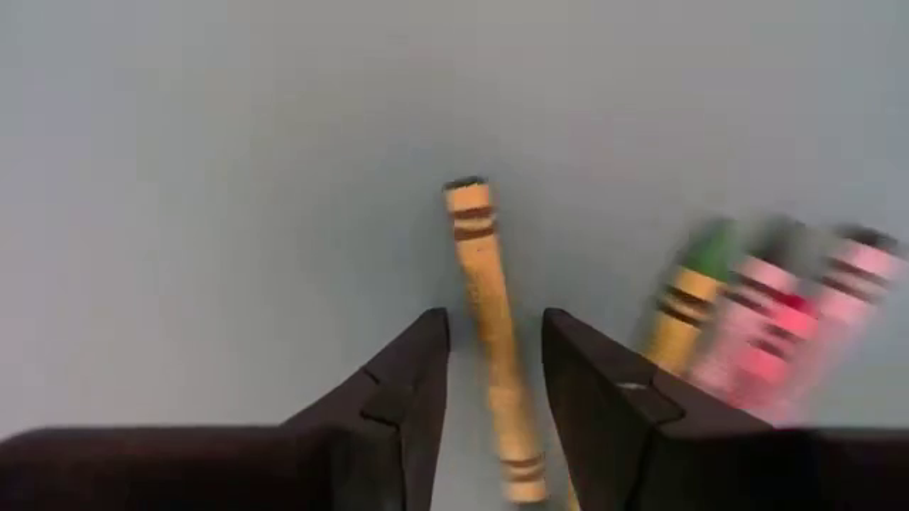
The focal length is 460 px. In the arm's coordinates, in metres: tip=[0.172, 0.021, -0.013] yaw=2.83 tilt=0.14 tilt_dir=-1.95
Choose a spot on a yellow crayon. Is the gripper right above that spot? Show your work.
Yellow crayon: at (483, 270)
Spot straight below the gripper: (497, 330)
Offset right in the picture: about -0.004 m
Offset up in the picture: about 0.016 m
Picture right, in the arm's axes = (cos(yaw), sin(yaw)) = (cos(2.83), sin(2.83)) = (-0.952, 0.307)
Picture up, in the arm's axes = (-sin(yaw), cos(yaw)) = (-0.307, -0.952)
Move = offset right * picture right + offset up * picture up = -0.004 * (-0.952, 0.307) + 0.016 * (-0.307, -0.952) = (-0.001, -0.016) m
Target = tip + move = (0.172, 0.021) + (-0.001, -0.016) = (0.171, 0.005) m
Length of the move = sqrt((-0.001)^2 + (-0.016)^2) = 0.016 m
Lined up (within 0.02 m)? 0.016 < 0.02, so yes
